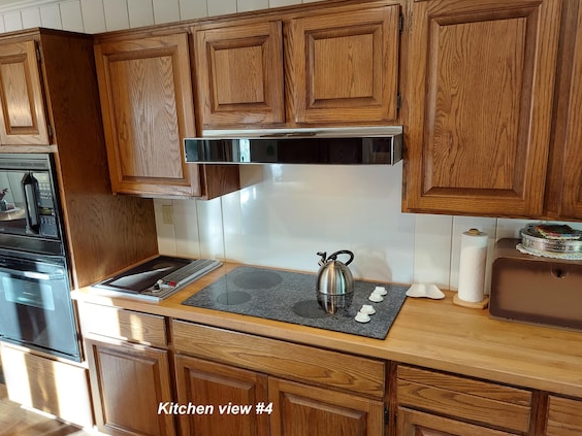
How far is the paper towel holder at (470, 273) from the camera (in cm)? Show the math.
Edge pixels: (478, 229), (469, 307)
Physical size ≈ 31.5 cm
Size in the image = √((478 - 469)² + (307 - 229)²) = 79 px
Focal length ≈ 460 px
Depth = focal length · physical size / size in the image = 460 · 31.5 / 79 = 183.4 cm
